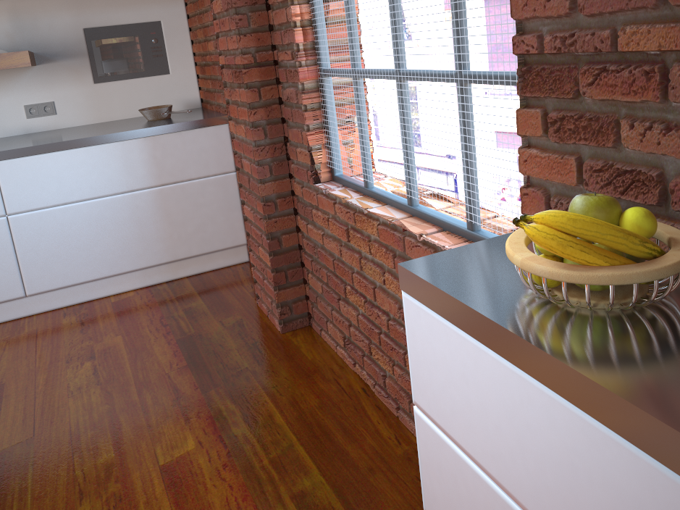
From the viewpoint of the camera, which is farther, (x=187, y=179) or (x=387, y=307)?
(x=187, y=179)

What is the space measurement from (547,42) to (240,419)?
1666mm

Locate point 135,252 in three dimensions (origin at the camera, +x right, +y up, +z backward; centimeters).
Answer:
(-110, 2, -348)

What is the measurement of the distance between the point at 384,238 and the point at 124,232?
1.98 meters

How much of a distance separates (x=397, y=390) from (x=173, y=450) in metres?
0.75

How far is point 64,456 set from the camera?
219 centimetres

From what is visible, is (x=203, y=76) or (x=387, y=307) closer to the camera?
(x=387, y=307)

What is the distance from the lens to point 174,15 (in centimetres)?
386

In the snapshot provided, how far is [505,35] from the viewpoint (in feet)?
18.8

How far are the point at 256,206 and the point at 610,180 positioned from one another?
1.90 meters

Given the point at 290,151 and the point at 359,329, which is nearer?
the point at 359,329

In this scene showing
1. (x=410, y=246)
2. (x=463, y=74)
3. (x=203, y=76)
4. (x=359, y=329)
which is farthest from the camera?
(x=203, y=76)

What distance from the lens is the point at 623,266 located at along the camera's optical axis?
2.50ft

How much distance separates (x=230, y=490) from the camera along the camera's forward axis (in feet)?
6.35

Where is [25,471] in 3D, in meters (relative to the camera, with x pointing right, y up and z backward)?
(-1.00, -0.68, -2.14)

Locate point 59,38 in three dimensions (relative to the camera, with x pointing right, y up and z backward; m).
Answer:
(-1.66, 1.28, -3.65)

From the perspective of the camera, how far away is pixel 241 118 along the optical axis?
2639 mm

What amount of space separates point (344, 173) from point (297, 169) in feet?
0.69

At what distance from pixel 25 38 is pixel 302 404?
276 cm

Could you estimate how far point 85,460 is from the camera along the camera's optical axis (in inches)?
84.8

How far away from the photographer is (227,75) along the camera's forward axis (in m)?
2.71

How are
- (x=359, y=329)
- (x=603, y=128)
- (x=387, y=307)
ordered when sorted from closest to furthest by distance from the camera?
1. (x=603, y=128)
2. (x=387, y=307)
3. (x=359, y=329)

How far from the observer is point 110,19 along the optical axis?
12.2ft
